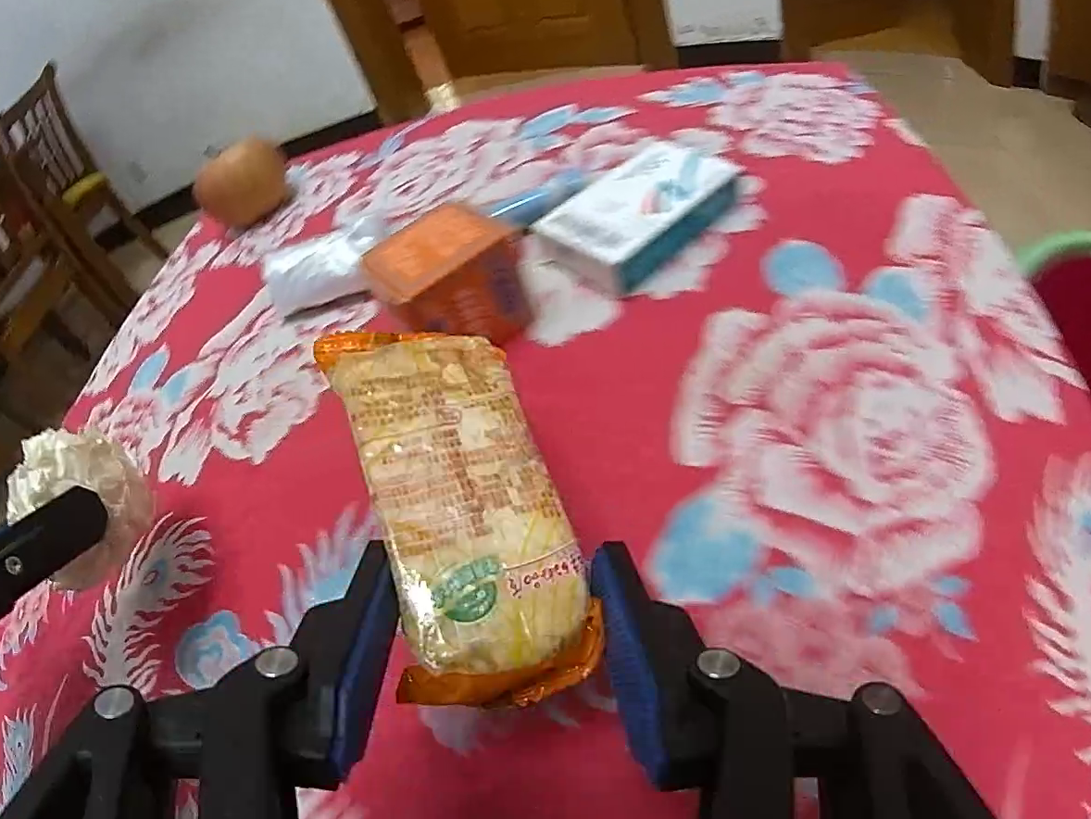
Q1. If the gripper picked up the white-and-teal flat box at [641, 215], would it bring it closer to the camera or farther from the camera to place it at the snack wrapper?
A1. closer

Q2. With the gripper camera view in mind, would the snack wrapper be narrower than 2 cm?
A2. no

Q3. With the white-and-teal flat box at [641, 215] as the goal, is the required motion of the orange carton at [456, 280] to the left or to the right in the image?
A3. right

Q4. hey, in this photo is the snack wrapper on the left or right side of the white-and-teal flat box at [641, 215]?
A4. left

Q5. To land on the snack wrapper, should the white-and-teal flat box at [641, 215] move up or down on screen?
A5. down

